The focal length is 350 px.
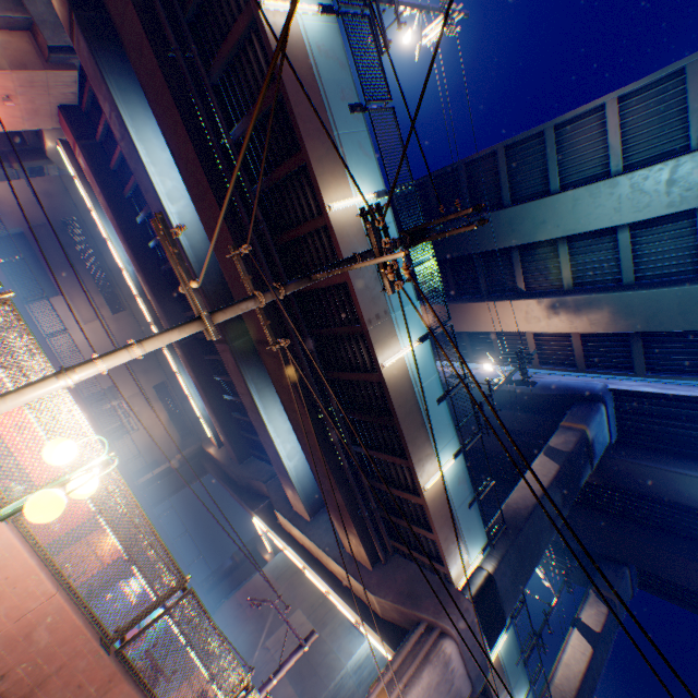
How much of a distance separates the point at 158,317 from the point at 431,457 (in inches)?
1051

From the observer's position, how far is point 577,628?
23359mm

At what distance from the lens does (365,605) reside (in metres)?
15.9

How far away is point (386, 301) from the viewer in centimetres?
1143

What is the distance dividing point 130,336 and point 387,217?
137 ft

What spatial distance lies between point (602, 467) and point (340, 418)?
20.2 metres

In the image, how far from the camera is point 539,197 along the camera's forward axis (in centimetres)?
1917

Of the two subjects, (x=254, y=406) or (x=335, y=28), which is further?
(x=254, y=406)

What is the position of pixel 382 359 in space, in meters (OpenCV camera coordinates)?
(1.08, 0.34, 11.38)

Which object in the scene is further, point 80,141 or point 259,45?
point 80,141

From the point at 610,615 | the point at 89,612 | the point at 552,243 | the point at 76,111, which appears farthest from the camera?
the point at 610,615

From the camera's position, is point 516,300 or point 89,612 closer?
point 89,612

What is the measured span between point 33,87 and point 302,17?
1998cm

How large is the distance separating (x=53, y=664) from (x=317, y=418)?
9.82 meters

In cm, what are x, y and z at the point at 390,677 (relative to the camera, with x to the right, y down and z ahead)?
(148, 1158, 1229)

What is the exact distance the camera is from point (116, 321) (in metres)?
41.5

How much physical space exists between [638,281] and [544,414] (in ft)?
33.4

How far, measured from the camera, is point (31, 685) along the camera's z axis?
4535 mm

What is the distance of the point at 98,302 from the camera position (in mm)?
40438

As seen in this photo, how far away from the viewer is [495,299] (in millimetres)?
22953

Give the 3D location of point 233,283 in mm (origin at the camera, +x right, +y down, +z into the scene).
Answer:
(-4404, -2526, 13359)

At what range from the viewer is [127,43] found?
1123 centimetres

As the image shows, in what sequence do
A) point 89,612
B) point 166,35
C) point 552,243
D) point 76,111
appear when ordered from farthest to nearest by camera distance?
point 76,111 > point 552,243 > point 166,35 > point 89,612
